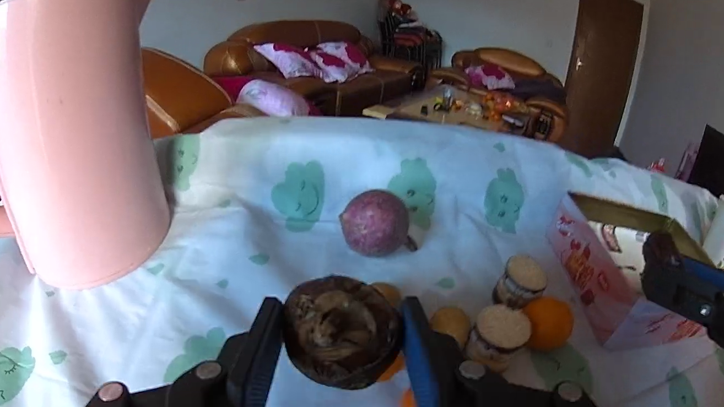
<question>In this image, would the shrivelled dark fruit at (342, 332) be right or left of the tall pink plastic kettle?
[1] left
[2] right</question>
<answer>[2]</answer>
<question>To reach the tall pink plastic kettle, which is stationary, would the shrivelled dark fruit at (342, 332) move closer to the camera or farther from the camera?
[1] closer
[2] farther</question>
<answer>[2]</answer>
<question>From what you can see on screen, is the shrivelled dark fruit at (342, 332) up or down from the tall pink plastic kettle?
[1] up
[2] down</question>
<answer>[2]</answer>
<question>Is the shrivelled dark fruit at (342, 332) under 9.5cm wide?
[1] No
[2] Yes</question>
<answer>[2]</answer>
